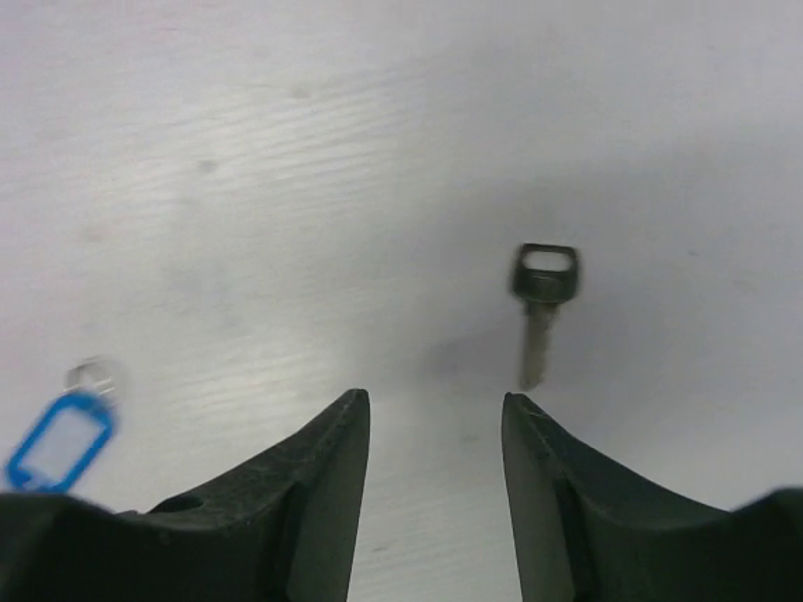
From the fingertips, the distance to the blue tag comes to 5.5 inches.
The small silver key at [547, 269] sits 7.4 inches from the camera.
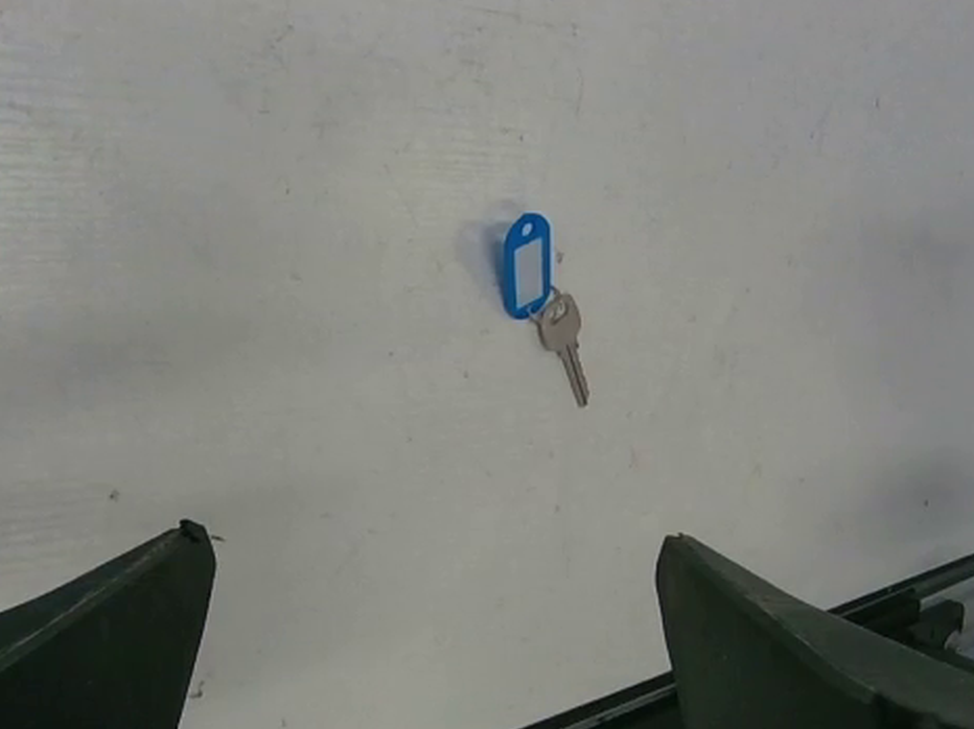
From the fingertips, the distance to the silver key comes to 9.1 inches.
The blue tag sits 13.0 inches from the camera.
